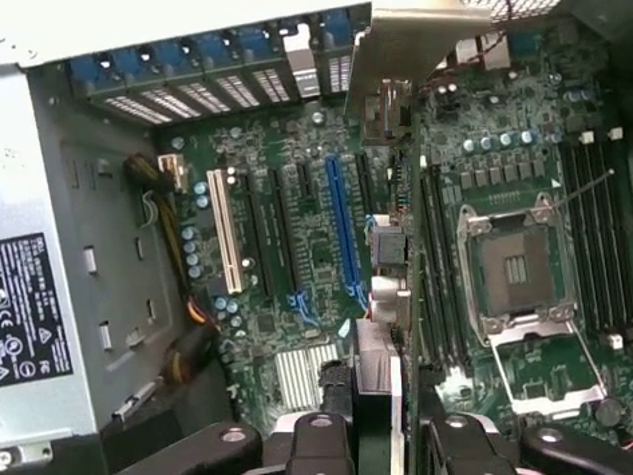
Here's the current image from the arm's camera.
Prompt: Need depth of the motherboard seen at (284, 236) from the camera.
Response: Its depth is about 14.5 in.

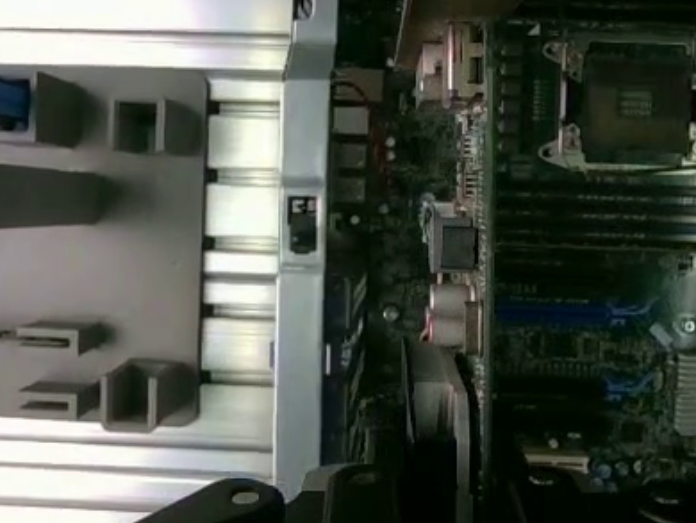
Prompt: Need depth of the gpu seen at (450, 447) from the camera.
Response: Its depth is about 5.1 in.

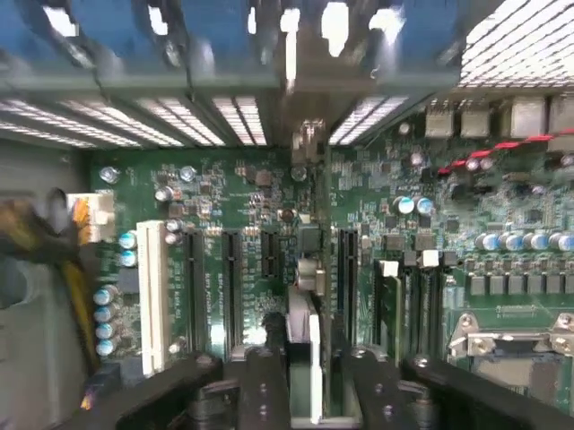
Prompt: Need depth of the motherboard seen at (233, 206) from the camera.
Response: Its depth is about 7.4 in.

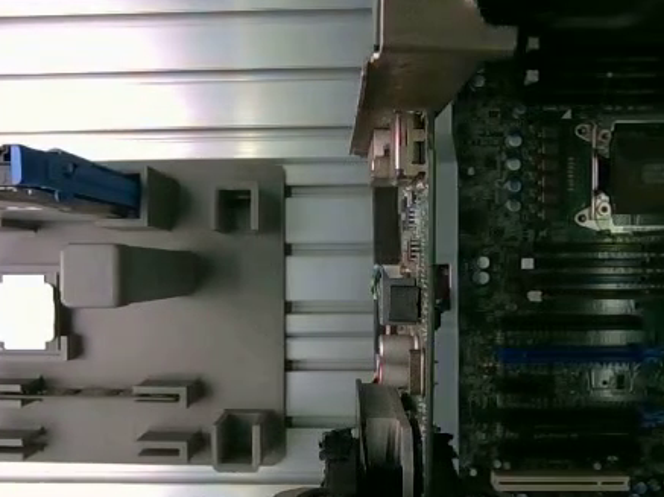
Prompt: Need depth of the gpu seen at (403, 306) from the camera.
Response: Its depth is about 5.6 in.

